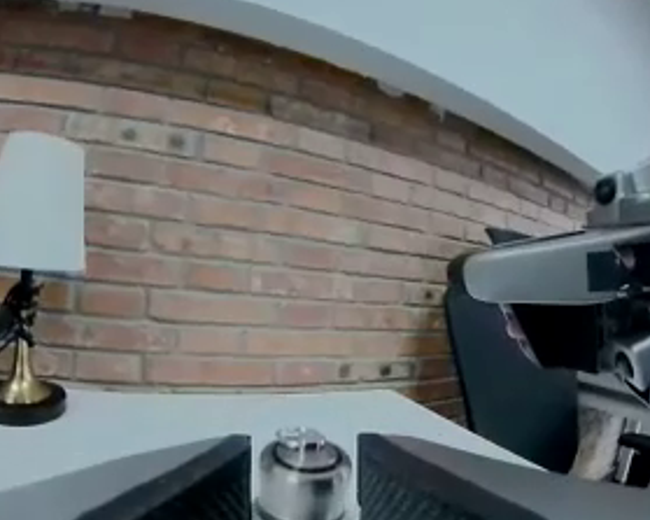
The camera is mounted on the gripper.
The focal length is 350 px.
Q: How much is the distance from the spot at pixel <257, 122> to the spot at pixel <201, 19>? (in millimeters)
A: approximately 215 mm
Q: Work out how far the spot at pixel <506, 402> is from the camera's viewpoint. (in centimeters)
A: approximately 75.5 cm
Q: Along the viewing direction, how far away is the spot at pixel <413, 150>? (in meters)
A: approximately 0.816 m
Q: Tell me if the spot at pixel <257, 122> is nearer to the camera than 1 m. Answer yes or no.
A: yes
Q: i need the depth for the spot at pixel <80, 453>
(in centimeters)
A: approximately 32.8 cm
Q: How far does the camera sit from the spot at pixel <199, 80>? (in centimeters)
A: approximately 59.6 cm
